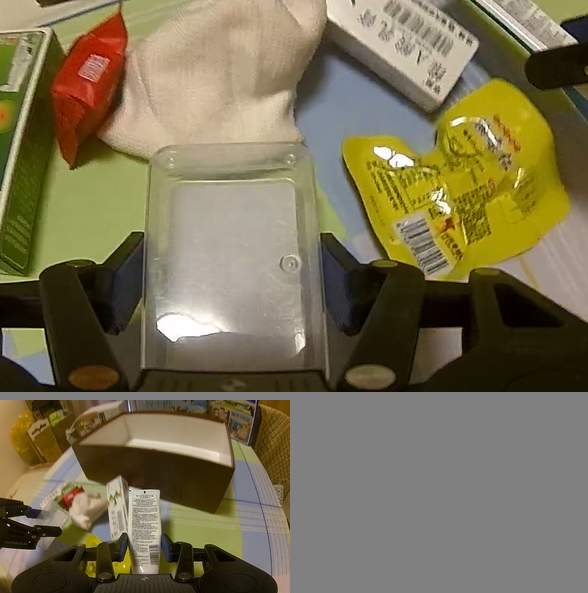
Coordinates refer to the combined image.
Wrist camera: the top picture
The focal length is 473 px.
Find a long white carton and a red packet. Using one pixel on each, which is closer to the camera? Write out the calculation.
Long white carton: at (360, 18), depth ≈ 21.0 cm
Red packet: at (88, 81), depth ≈ 18.6 cm
Comparison: 18.6 < 21.0
Closer to the camera: red packet
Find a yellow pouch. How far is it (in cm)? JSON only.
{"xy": [461, 176], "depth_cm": 18.9}
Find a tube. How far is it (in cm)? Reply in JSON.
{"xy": [505, 5], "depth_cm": 19.9}
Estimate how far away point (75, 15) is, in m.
0.255
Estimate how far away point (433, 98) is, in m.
0.201
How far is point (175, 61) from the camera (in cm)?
18.8
